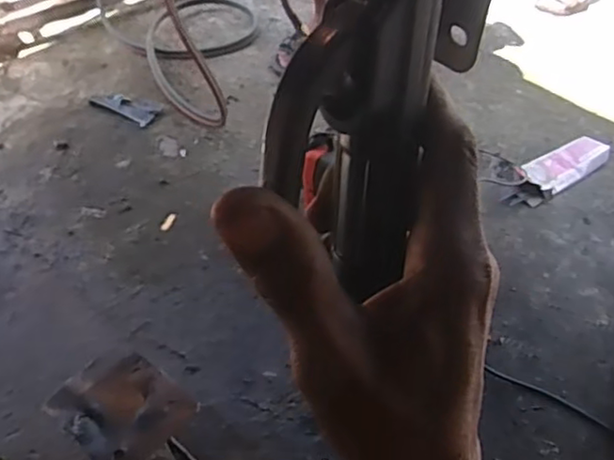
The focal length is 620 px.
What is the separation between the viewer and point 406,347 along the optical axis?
0.202 meters

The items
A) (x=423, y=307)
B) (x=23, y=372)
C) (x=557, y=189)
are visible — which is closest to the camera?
(x=423, y=307)

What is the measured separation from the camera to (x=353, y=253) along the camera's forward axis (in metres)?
0.232

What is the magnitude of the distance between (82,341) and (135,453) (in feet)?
1.522

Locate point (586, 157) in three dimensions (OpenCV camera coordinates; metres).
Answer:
(0.676, -0.173, 1.464)

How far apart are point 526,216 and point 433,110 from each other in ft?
3.897

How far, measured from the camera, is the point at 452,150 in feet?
0.689

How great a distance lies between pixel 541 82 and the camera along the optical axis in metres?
1.861

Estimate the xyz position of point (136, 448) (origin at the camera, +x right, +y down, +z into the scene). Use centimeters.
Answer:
(-19.8, 25.9, 73.0)

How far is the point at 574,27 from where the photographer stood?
2241 mm

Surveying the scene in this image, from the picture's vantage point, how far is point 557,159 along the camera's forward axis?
4.744 ft

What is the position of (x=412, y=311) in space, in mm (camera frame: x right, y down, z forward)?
(36, 28, 204)

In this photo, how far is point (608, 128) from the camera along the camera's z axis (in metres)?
1.688

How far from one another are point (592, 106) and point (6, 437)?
1639mm

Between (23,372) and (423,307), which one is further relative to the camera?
(23,372)

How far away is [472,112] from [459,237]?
1.477 meters

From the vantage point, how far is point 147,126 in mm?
1599

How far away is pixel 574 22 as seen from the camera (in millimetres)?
2273

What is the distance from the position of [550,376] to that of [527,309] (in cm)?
16.1

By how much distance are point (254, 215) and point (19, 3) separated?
2007mm

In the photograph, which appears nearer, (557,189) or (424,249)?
(424,249)

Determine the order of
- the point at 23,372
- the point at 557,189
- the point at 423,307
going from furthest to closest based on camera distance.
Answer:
the point at 557,189
the point at 23,372
the point at 423,307
